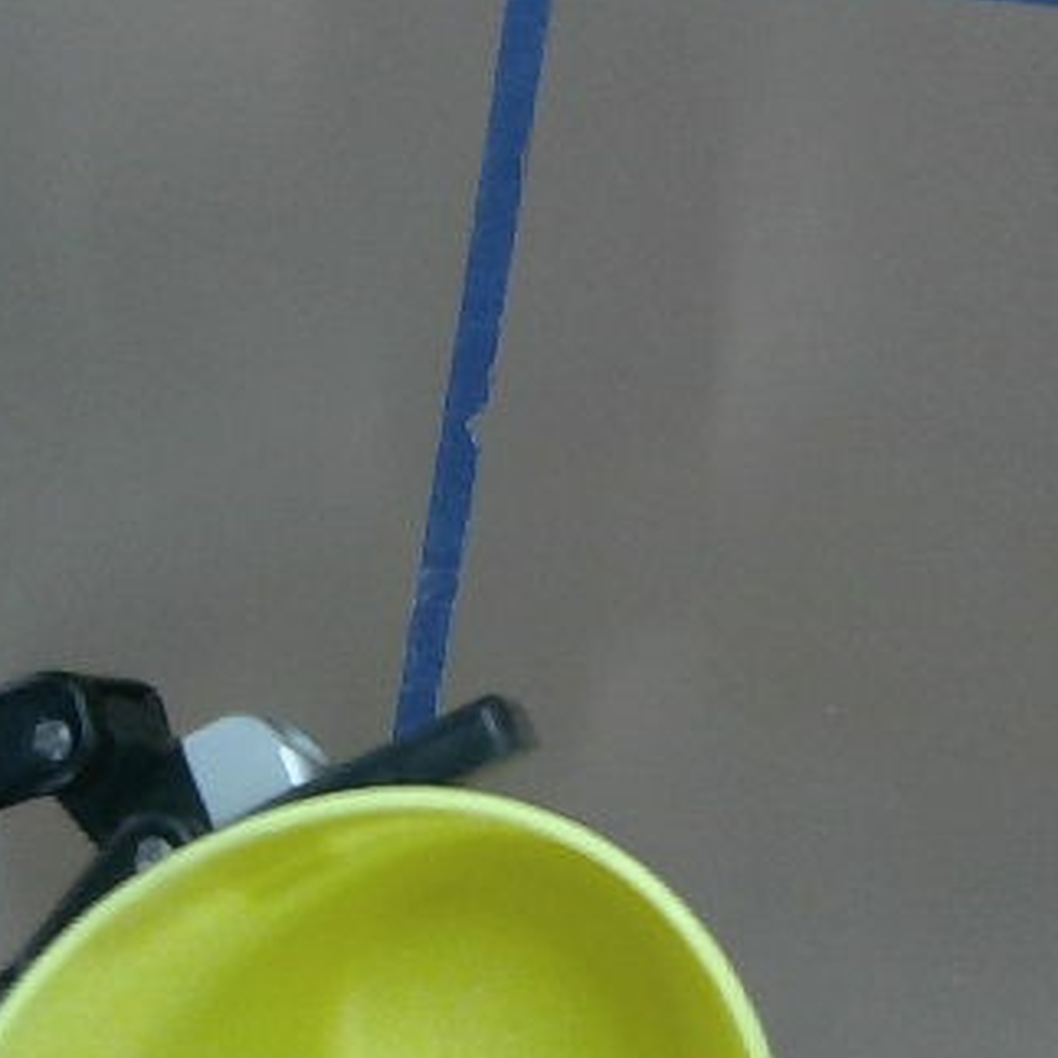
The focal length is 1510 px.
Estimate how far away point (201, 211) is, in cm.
34.4
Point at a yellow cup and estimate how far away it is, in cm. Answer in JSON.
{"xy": [371, 958], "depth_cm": 19.0}
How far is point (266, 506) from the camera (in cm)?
34.4
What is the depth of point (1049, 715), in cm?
28.5
